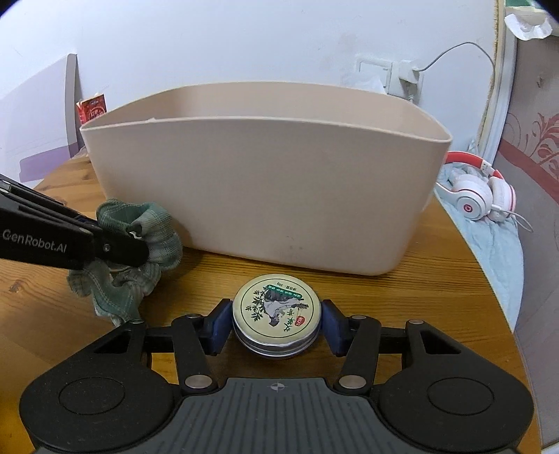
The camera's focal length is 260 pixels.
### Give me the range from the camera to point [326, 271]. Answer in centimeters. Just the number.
20.2

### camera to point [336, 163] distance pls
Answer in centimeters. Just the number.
12.8

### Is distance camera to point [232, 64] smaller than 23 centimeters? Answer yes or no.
No

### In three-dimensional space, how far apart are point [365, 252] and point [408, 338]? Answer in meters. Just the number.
0.096

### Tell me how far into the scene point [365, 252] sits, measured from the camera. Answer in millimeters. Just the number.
168

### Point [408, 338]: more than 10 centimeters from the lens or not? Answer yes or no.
No

